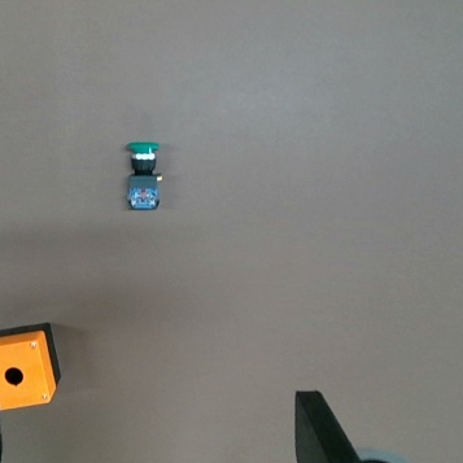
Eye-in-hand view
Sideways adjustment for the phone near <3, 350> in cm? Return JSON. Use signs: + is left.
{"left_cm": null}

